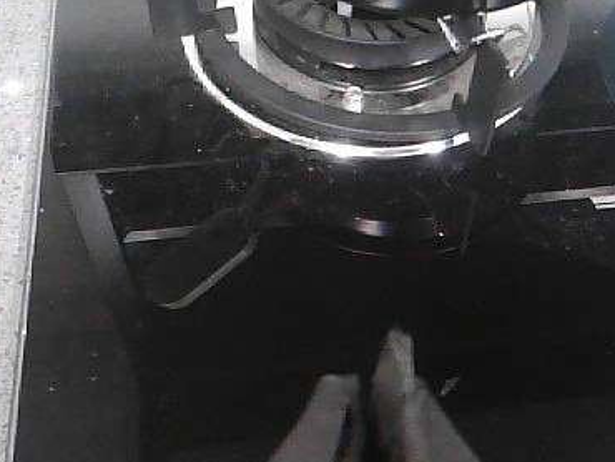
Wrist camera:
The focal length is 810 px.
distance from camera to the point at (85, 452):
27.3 cm
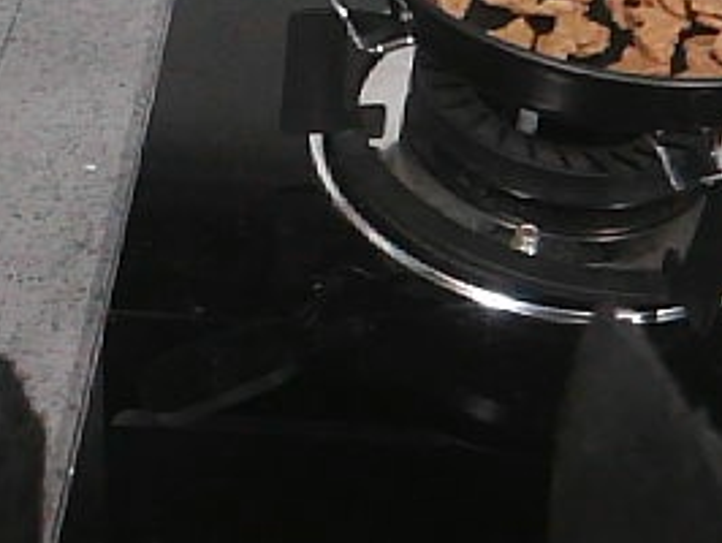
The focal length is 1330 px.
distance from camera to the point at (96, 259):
42.6 cm
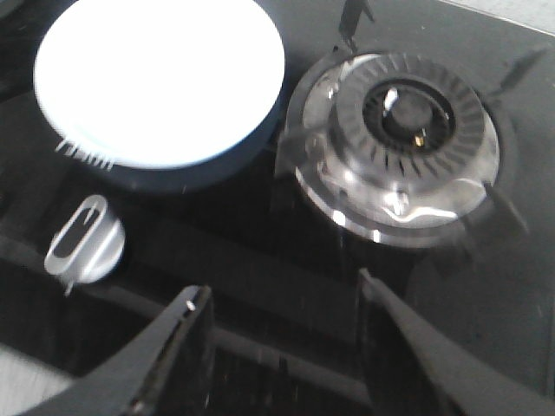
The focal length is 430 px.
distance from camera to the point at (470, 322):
28.6 cm
